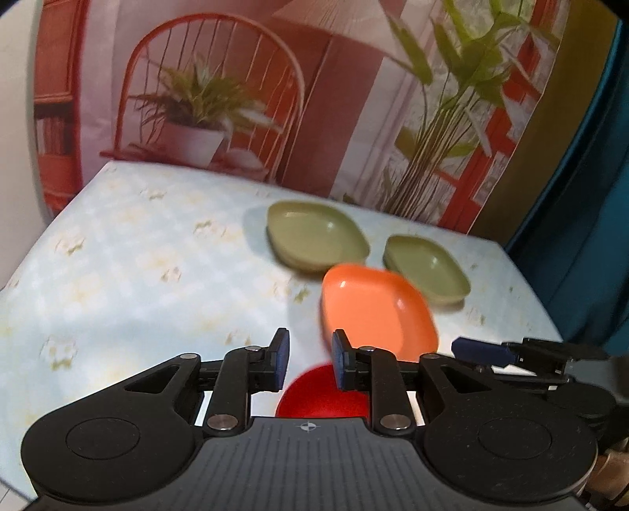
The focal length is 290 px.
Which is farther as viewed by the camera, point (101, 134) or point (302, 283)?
point (101, 134)

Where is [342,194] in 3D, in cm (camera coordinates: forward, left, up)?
(63.4, -7.1, 15.6)

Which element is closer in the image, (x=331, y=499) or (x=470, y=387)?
(x=331, y=499)

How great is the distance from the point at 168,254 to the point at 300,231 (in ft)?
0.601

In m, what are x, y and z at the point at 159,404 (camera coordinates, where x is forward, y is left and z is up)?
(0.060, 0.038, -0.035)

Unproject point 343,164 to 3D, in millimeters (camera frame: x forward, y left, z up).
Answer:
(584, -69, 209)

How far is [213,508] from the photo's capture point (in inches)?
1.33

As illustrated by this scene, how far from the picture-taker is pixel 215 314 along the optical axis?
0.906ft

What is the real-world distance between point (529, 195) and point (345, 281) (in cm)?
69.7

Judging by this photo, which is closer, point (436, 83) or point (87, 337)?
point (87, 337)

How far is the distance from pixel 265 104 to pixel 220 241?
298 millimetres

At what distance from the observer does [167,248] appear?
32.5 cm

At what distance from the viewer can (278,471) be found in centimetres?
4.5

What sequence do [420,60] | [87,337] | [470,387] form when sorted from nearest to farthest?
[470,387] < [87,337] < [420,60]

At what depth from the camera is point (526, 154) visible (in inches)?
21.62

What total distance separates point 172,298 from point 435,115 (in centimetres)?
56.3

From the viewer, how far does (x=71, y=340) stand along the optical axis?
0.633ft

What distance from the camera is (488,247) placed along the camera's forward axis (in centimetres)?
64.2

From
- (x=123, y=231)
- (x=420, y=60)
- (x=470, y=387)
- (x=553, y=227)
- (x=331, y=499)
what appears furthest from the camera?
(x=553, y=227)

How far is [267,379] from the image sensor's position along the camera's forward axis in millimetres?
94

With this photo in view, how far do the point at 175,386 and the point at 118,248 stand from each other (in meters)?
0.301

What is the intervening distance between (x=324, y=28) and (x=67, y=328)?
22.18 inches

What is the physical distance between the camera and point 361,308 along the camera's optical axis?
0.330 metres
